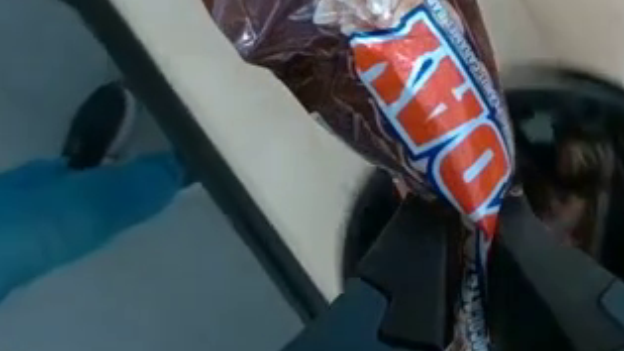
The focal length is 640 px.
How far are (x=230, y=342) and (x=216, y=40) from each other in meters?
1.113

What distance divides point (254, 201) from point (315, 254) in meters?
0.046

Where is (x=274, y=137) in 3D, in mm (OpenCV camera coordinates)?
(-20, -21, 367)

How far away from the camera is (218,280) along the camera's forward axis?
1.368m

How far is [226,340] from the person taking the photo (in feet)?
4.568

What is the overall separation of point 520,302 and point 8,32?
4.770 ft

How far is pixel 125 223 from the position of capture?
1131 mm

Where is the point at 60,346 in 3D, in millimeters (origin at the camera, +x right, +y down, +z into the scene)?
(-522, 357, 1505)

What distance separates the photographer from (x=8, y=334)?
5.044ft

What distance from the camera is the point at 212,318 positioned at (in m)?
1.390

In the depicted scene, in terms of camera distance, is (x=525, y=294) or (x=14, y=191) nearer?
(x=525, y=294)

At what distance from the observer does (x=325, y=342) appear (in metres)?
0.064

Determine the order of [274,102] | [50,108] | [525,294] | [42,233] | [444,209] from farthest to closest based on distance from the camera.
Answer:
1. [50,108]
2. [42,233]
3. [274,102]
4. [444,209]
5. [525,294]

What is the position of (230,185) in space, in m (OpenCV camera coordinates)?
(-0.044, 0.005, 0.382)

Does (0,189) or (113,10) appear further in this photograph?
(0,189)

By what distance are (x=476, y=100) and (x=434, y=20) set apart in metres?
0.013

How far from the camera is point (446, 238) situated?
89 mm

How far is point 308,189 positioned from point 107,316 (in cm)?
119.4

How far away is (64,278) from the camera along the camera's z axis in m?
1.462

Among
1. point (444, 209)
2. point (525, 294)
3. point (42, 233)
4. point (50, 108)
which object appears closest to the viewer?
point (525, 294)

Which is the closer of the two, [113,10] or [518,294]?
[518,294]

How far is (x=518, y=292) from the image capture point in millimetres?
78
